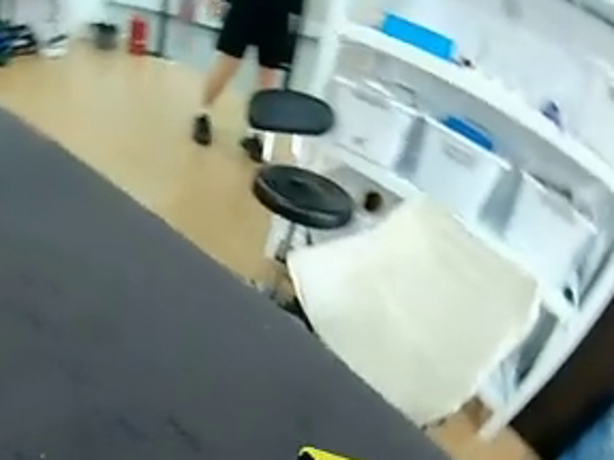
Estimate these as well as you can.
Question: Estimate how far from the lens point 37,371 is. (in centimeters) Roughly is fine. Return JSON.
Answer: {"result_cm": 30}

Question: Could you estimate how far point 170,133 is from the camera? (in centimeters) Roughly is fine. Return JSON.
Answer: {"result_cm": 273}

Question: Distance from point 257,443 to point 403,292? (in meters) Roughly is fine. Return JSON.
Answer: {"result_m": 0.94}

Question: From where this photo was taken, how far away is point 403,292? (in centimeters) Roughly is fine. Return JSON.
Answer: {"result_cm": 122}

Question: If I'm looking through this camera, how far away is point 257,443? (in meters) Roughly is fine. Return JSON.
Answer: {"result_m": 0.33}

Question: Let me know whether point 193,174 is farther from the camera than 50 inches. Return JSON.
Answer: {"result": true}

